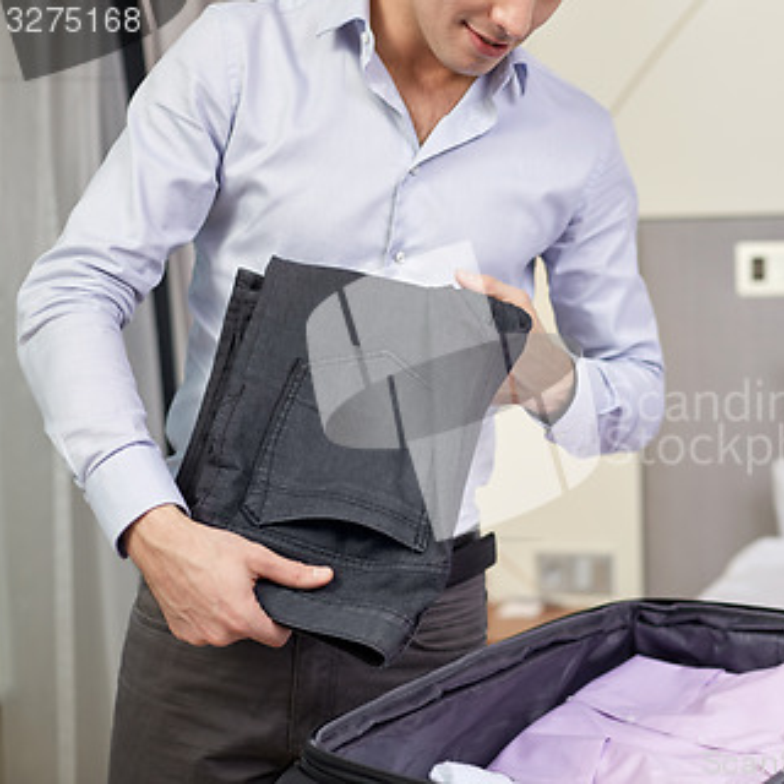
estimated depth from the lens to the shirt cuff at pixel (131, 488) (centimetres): 179
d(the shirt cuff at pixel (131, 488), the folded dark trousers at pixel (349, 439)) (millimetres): 208
